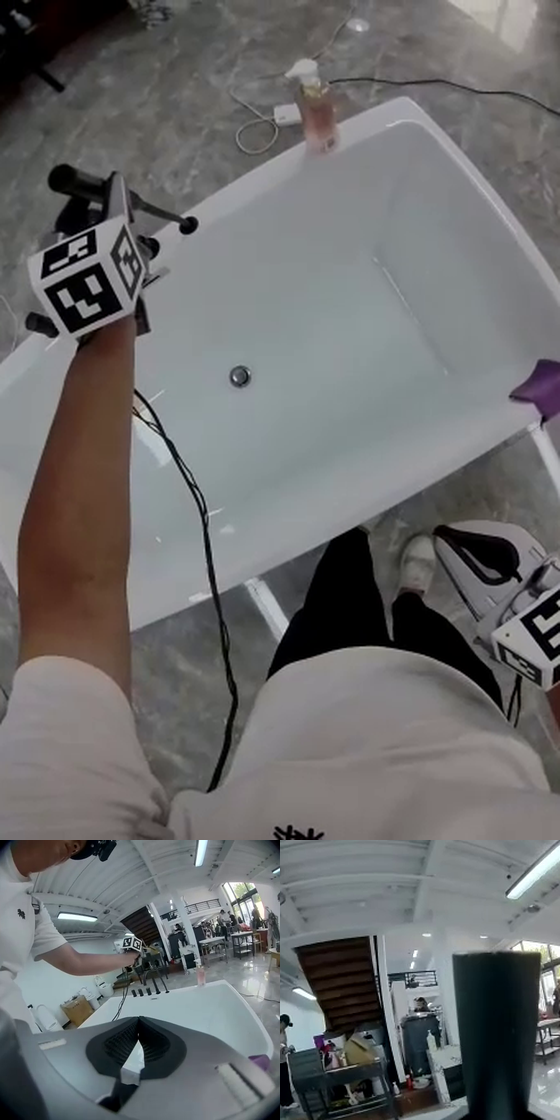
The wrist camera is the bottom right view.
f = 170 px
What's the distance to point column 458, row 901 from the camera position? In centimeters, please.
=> 263.2
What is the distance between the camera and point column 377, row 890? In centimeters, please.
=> 234.5
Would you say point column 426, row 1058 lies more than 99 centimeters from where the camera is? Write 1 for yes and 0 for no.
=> 1
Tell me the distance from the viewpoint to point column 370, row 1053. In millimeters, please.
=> 2216
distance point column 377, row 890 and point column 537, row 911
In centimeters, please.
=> 226.2
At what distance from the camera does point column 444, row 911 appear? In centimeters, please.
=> 289.7
